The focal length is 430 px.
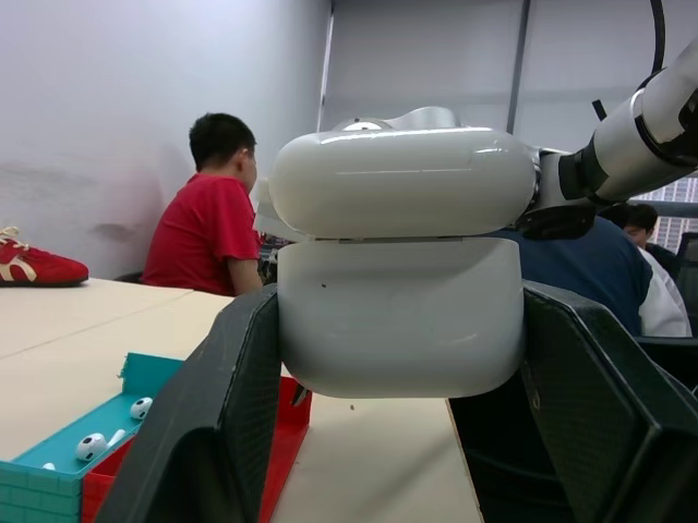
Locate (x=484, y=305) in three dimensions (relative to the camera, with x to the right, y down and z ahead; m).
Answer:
(0.027, 0.008, 0.084)

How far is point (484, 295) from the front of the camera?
8.4 cm

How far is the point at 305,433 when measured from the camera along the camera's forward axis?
31.0cm

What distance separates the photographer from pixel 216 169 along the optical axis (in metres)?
1.095

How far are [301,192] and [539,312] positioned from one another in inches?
2.04

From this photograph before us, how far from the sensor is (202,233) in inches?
39.38

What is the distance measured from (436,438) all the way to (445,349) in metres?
0.286

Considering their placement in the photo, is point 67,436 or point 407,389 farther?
point 67,436

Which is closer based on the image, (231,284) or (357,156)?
(357,156)

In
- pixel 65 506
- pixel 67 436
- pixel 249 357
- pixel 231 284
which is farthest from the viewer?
pixel 231 284

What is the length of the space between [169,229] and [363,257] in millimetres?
1022

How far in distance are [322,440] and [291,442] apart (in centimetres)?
2.4

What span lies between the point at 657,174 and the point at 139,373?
405mm

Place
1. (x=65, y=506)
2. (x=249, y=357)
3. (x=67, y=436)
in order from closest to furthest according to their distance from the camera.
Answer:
1. (x=249, y=357)
2. (x=65, y=506)
3. (x=67, y=436)

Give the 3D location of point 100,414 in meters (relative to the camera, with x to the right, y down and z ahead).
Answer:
(-0.172, 0.107, 0.297)

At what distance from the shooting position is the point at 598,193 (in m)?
0.328

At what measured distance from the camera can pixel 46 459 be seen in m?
0.239

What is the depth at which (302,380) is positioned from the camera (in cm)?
9.1

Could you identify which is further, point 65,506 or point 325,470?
point 325,470

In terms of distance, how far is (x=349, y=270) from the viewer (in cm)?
8.7

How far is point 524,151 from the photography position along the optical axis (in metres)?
0.080

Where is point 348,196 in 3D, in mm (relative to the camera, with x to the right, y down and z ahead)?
(0, -12, 79)

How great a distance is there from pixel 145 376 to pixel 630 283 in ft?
3.183
